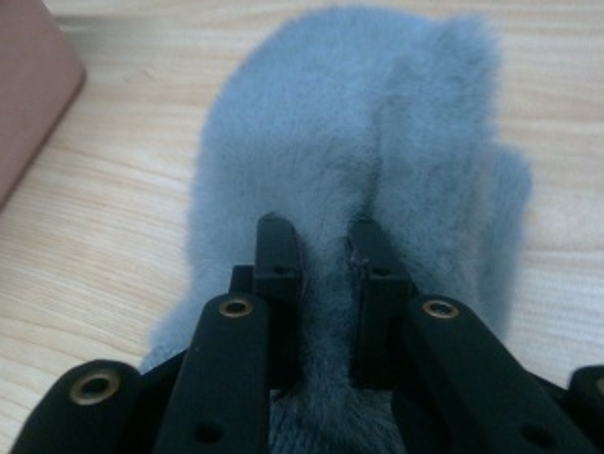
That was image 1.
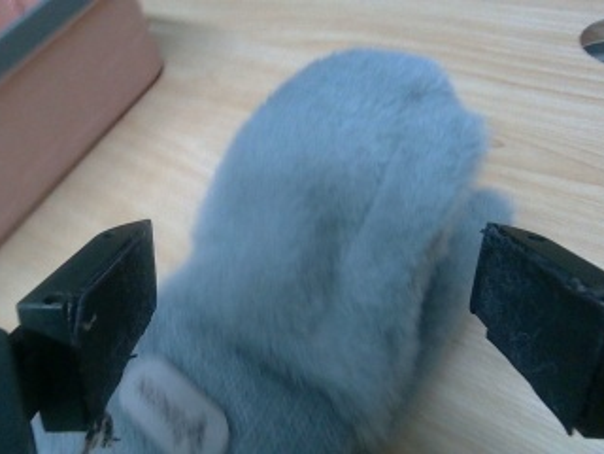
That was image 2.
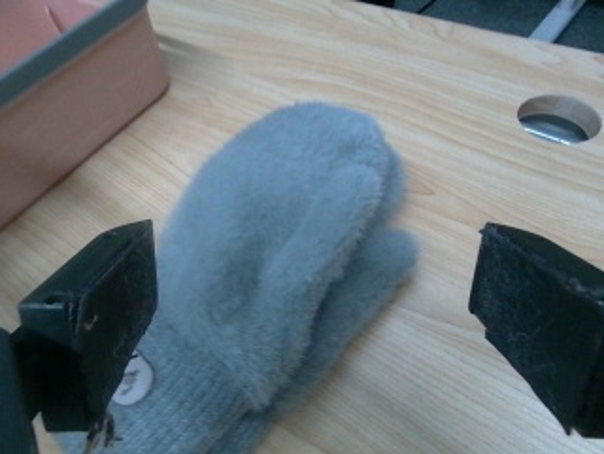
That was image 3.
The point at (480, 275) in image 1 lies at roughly 13 cm from the camera.
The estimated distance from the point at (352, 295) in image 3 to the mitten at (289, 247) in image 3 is 4 cm.
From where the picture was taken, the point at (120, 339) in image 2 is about 8 cm away.
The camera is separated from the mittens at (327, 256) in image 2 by 15 cm.
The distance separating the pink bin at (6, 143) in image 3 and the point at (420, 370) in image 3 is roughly 28 cm.
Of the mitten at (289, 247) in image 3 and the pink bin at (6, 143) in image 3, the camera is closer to the mitten.
